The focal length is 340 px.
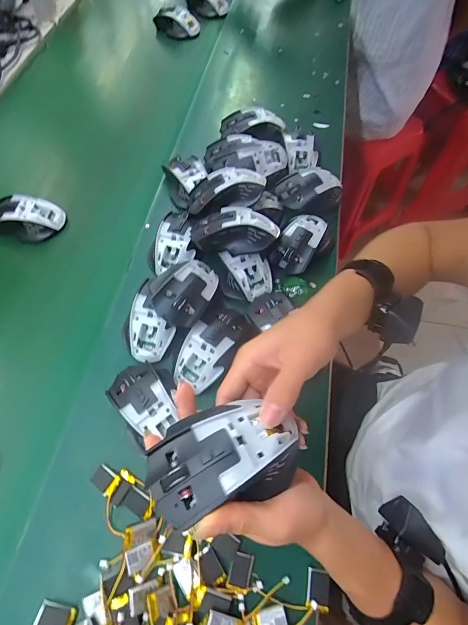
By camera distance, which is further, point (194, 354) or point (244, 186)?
point (244, 186)

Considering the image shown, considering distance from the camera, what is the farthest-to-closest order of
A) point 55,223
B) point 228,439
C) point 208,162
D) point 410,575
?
point 208,162 → point 55,223 → point 410,575 → point 228,439

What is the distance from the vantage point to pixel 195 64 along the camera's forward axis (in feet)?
3.42

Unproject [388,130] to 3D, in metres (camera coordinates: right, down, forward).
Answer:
(0.460, -0.541, 1.019)

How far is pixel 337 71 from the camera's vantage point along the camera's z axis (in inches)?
27.96

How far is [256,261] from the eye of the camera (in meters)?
0.46

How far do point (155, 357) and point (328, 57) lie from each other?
0.73m

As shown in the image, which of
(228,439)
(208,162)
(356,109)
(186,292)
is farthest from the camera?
(356,109)

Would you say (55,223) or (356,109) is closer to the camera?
(55,223)

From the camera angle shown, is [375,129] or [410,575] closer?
[410,575]

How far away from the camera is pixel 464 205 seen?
1.46m

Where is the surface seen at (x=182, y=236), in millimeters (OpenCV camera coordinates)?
(-72, -106, 478)

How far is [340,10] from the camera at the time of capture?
80.4 cm

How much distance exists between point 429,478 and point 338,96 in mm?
751

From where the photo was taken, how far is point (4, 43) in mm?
790

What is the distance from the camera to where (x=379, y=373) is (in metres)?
0.56

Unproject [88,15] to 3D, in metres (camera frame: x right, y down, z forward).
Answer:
(-0.498, -1.017, 1.174)

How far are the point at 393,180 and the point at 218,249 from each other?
1.09 m

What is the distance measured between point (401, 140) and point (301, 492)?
1.16 m

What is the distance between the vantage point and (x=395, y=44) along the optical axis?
80.1 centimetres

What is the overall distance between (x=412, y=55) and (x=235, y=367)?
0.96 m

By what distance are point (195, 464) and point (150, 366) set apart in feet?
0.65

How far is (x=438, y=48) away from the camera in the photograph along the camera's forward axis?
816 mm
